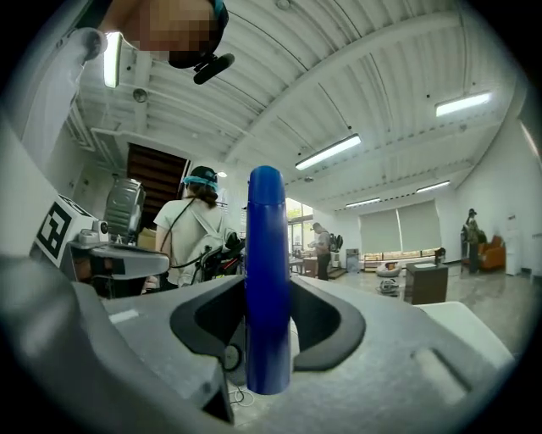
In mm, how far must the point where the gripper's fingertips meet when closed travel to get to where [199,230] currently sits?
571

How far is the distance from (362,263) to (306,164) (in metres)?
4.998

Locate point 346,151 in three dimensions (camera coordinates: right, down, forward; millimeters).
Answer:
(1568, -1220, 2153)

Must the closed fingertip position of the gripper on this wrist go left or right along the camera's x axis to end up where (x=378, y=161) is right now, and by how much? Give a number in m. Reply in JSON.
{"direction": "right", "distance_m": 2.543}

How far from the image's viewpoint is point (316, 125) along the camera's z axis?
1720mm

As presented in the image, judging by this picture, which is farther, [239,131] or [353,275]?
[353,275]

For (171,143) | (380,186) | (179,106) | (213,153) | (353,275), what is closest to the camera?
(179,106)

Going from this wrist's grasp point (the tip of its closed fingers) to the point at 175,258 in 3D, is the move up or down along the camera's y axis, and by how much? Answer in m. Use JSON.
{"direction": "down", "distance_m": 0.166}

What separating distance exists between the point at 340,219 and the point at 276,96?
5.432 m

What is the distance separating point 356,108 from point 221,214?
7.252ft

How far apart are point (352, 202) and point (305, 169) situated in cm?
252.2

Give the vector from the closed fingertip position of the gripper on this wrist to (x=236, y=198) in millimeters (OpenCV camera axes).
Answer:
(-632, -342, 2470)

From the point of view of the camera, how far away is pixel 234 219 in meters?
2.448

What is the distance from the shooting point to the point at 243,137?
1862mm

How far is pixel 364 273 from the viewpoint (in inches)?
155.82

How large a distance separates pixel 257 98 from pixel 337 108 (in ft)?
3.636

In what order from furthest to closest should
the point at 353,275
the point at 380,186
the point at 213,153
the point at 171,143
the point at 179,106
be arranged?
the point at 353,275, the point at 380,186, the point at 213,153, the point at 171,143, the point at 179,106

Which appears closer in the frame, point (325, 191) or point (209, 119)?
point (209, 119)

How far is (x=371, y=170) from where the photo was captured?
8.601ft

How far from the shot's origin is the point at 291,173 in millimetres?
3094

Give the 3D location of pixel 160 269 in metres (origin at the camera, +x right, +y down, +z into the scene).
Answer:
(-0.138, 0.074, 0.127)

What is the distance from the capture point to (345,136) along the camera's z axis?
1.830m

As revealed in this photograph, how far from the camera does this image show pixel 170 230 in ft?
1.671

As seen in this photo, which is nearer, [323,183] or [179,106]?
[179,106]

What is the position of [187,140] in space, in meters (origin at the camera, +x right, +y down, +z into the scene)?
(-1.483, -1.343, 1.950)

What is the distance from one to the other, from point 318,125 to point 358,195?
3190mm

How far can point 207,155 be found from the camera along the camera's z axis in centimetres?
220.6
